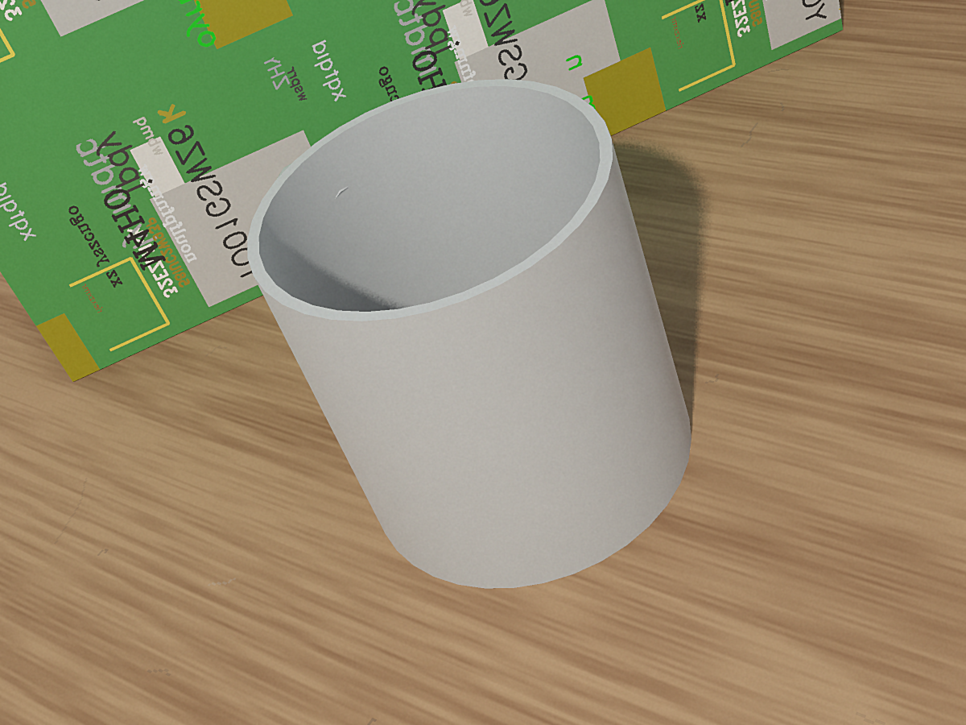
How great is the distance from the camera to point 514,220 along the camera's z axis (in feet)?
1.33

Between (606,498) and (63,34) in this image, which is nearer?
(606,498)

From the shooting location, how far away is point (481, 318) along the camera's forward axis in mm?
317

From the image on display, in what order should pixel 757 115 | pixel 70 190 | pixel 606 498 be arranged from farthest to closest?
pixel 757 115, pixel 70 190, pixel 606 498

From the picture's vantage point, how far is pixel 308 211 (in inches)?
14.91

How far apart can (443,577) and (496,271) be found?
91 millimetres

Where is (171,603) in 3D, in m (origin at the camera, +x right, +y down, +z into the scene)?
(-0.087, 0.067, 0.408)

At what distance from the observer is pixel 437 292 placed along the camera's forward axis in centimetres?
41.9

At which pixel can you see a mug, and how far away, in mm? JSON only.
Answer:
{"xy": [499, 373], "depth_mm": 328}

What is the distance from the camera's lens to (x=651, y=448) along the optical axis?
369 mm

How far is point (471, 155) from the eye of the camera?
0.39m

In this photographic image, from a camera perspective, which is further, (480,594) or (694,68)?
(694,68)

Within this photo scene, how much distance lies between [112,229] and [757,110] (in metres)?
0.22

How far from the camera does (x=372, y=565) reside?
397 millimetres

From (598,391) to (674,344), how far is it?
0.09m

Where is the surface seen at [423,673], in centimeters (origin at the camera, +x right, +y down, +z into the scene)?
(-1.5, 7.8, 36.5)

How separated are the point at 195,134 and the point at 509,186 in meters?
0.12

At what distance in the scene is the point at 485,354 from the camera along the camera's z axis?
0.32 m
